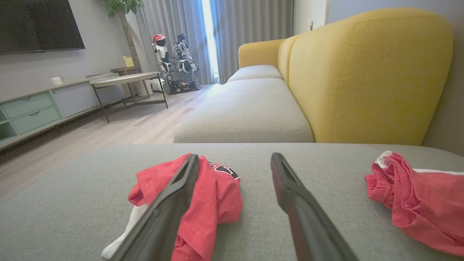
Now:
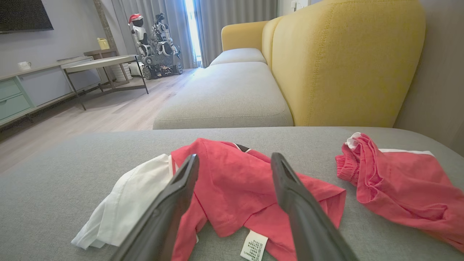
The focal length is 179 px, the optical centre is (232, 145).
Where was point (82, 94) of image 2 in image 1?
[106, 108]
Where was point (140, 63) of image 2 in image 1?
[161, 79]
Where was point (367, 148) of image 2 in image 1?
[401, 168]
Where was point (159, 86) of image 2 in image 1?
[178, 100]
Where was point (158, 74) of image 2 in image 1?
[178, 90]
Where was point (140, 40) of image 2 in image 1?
[162, 58]
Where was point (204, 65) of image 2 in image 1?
[221, 81]
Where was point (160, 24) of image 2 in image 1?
[181, 43]
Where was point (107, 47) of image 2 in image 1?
[132, 64]
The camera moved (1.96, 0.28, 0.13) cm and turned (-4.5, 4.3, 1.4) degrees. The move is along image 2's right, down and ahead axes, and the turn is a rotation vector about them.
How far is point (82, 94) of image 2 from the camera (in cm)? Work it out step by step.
Same point in image 1: (106, 108)
Lens distortion: small
Without the rotation = (106, 108) rotated by (4.5, -4.3, -1.4) degrees = (81, 94)
Parallax in x = 81 - 82 = -1 px, too small to triangulate
Depth ≈ 251.7 cm
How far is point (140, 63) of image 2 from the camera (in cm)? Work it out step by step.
Same point in image 1: (161, 79)
Lens distortion: small
Without the rotation = (161, 79) rotated by (4.5, -4.3, -1.4) degrees = (140, 62)
Parallax in y = 62 - 63 = -1 px, too small to triangulate
Depth ≈ 326.0 cm
